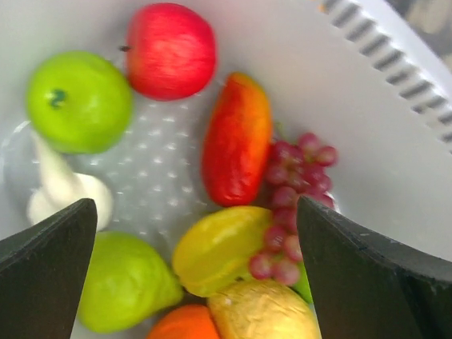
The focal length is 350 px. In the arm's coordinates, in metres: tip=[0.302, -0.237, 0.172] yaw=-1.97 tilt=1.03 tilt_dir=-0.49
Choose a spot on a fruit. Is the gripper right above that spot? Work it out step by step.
Fruit: at (80, 100)
Going straight down, the gripper lands at: (172, 210)
Error right in the picture ≈ -0.067 m
Error up in the picture ≈ 0.073 m
Picture right, in the arm's axes = (cos(yaw), sin(yaw)) = (cos(-1.97), sin(-1.97)) = (-0.389, -0.921)
Picture up, in the arm's axes = (-sin(yaw), cos(yaw)) = (0.921, -0.389)
Move = error right × picture right + error up × picture up = -0.067 × (-0.389, -0.921) + 0.073 × (0.921, -0.389) = (0.093, 0.033) m
New position = tip + move = (0.302, -0.237) + (0.093, 0.033) = (0.395, -0.204) m
Distance to move = √(0.093² + 0.033²) = 0.099 m
Lined up (within 0.02 m)? 0.099 ≥ 0.02, so no
